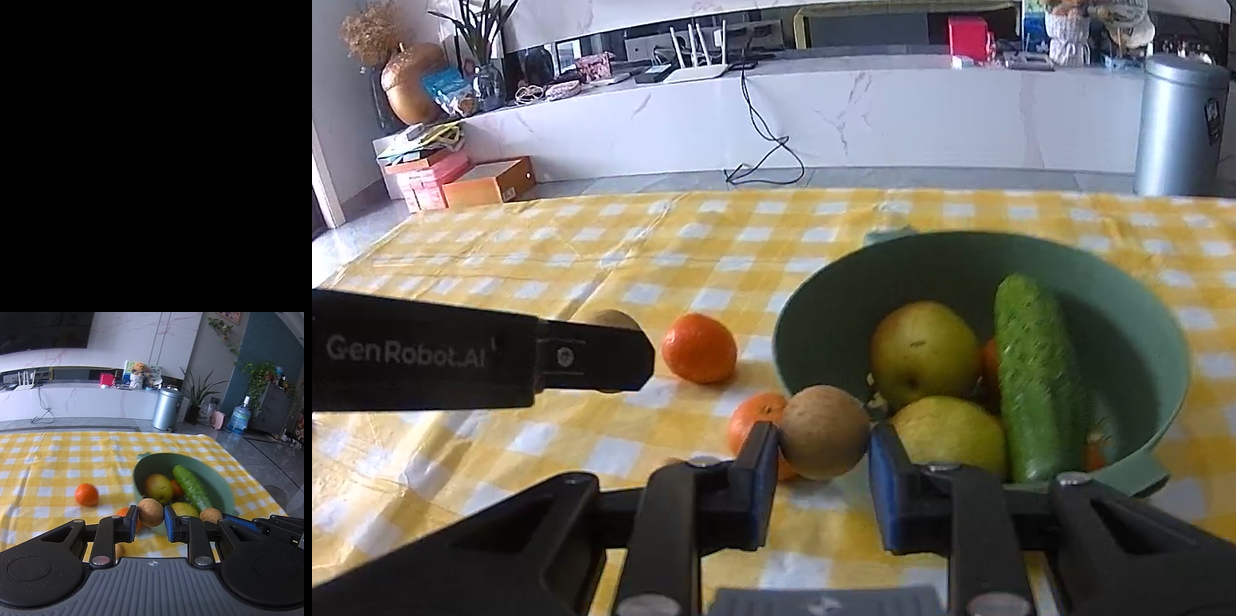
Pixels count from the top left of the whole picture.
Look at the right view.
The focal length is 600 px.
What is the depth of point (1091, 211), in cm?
53.7
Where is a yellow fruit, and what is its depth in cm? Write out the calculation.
Location: (950, 432)
Opposite edges: (889, 422), (1005, 443)
Span in pixels = sqrt((1005 - 889)^2 + (443 - 422)^2) = 118 px
Real span: about 5.1 cm
Depth = focal length * real span / span in pixels = 600 * 5.1 / 118 = 25.9 cm
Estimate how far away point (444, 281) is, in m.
0.54
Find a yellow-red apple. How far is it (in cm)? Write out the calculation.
Location: (923, 353)
Opposite edges: (871, 360), (980, 343)
Span in pixels = sqrt((980 - 871)^2 + (360 - 343)^2) = 110 px
Real span: about 6.0 cm
Depth = focal length * real span / span in pixels = 600 * 6.0 / 110 = 32.7 cm
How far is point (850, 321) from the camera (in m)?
0.33
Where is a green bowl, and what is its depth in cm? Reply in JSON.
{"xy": [1157, 334], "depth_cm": 26.6}
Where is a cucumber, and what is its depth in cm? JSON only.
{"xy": [1038, 373], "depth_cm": 24.5}
